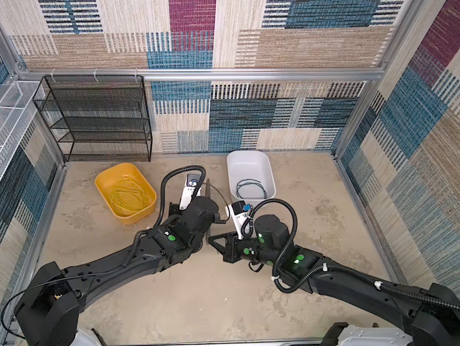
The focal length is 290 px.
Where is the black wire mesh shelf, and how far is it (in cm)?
(91, 117), 112.6 cm
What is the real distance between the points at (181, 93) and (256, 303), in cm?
74.8
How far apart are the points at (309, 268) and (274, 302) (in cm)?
32.2
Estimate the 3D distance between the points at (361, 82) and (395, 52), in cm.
14.2
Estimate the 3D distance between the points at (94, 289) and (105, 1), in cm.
76.6
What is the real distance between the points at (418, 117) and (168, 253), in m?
0.83
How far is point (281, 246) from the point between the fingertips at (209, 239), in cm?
22.6
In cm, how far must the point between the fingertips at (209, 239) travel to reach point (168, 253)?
25.1
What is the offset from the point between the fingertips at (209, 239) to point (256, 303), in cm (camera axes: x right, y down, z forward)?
14.2, 20.0, 5.8
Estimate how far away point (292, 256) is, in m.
0.63
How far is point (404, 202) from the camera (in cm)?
90.6
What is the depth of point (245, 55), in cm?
95.2
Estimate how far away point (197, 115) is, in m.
1.13
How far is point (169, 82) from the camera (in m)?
1.02
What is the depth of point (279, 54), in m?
0.95
